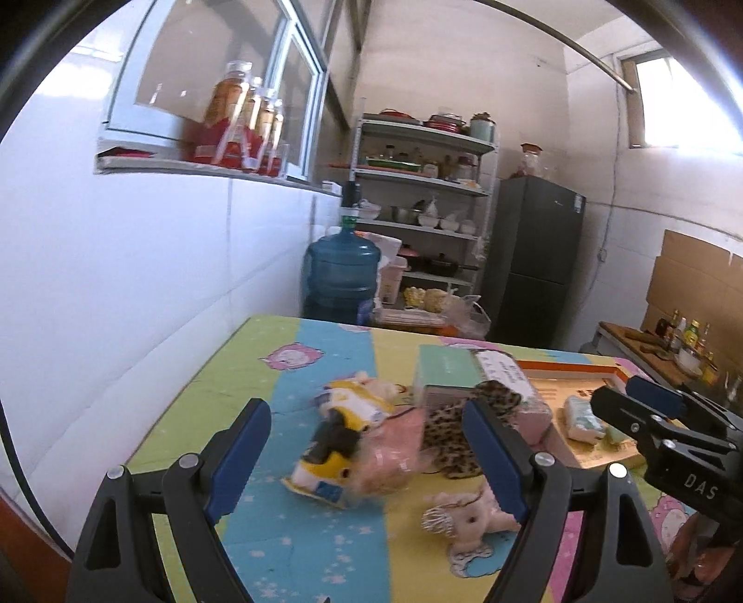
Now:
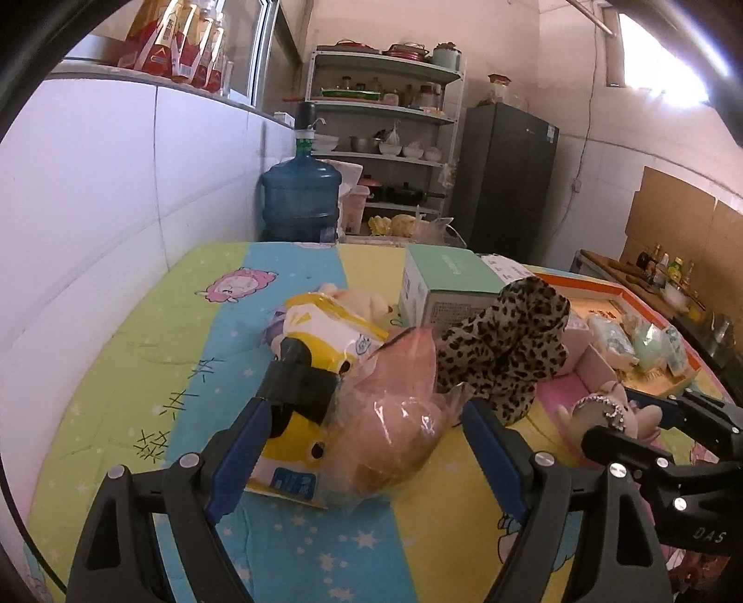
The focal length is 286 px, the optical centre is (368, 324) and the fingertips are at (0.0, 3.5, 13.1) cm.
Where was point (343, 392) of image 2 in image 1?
[362, 442]
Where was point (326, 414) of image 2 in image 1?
[351, 454]
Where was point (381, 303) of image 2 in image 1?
[393, 390]
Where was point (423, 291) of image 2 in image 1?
[423, 384]
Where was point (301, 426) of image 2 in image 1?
[336, 459]
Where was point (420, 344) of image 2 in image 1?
[415, 419]
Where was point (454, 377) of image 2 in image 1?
[438, 442]
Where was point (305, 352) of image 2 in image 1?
[342, 419]
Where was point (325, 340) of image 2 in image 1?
[355, 412]
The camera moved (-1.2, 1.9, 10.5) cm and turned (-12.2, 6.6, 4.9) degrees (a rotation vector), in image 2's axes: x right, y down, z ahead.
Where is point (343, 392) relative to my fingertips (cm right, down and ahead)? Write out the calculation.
In image 1: (362, 442)
Lens distortion: too large to triangulate
Depth by eye ≈ 11.8 cm
Right of the camera = (x - centre x) * depth / focal length = (343 - 368) * 11.8 / 286 = -1.0 cm
Down from the camera = (y - centre y) * depth / focal length = (392 - 324) * 11.8 / 286 = 2.8 cm
From the fingertips = (right, down, depth) - fingertips = (-1.0, 2.8, 11.8) - (0.0, 3.5, 13.1) = (-1.0, -0.7, -1.3) cm
Would the fingertips close on that exact spot? yes
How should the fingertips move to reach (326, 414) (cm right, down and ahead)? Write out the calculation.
In image 1: (351, 454)
Lens distortion: too large to triangulate
Depth by eye ≈ 12.1 cm
Right of the camera ≈ -1.9 cm
Down from the camera ≈ 4.0 cm
From the fingertips = (right, down, depth) - fingertips = (-1.9, 4.0, 12.1) - (0.0, 3.5, 13.1) = (-1.9, 0.5, -1.0) cm
Would the fingertips close on that exact spot? yes
